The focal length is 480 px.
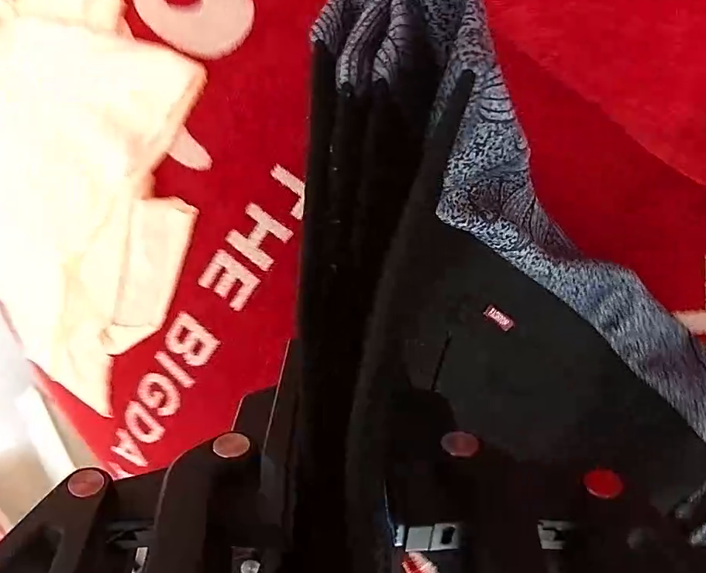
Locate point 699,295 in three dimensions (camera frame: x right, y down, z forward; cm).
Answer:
(20.1, 1.2, 22.4)

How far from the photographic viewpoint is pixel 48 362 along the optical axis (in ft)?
1.291

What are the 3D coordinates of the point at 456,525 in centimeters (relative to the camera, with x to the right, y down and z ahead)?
(1.9, 4.4, 7.7)

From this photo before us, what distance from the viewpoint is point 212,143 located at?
12.14 inches

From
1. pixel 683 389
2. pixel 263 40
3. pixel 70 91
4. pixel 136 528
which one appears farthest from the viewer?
pixel 70 91

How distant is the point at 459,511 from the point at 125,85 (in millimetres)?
390

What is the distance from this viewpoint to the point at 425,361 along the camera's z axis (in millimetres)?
254

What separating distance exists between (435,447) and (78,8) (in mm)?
509

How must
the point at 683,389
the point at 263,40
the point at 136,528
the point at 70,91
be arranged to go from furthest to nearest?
the point at 70,91 > the point at 263,40 > the point at 683,389 > the point at 136,528

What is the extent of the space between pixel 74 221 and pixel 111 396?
0.162 meters

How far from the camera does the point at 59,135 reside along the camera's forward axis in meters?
0.382

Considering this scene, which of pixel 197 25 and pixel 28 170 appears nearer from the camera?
pixel 197 25

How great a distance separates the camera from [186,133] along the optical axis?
1.029 ft

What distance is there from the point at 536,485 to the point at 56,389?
0.455 m

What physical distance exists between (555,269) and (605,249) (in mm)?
46

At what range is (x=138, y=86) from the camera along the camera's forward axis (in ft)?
1.086

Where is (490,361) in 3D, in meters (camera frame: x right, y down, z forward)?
(0.074, 0.042, 0.250)

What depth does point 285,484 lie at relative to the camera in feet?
0.273

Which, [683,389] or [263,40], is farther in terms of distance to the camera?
[263,40]

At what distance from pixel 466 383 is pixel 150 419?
25.0 cm

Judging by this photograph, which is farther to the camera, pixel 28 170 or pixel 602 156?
pixel 28 170

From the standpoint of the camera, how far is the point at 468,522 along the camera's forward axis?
2.93 inches

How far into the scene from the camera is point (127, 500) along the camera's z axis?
0.252 ft
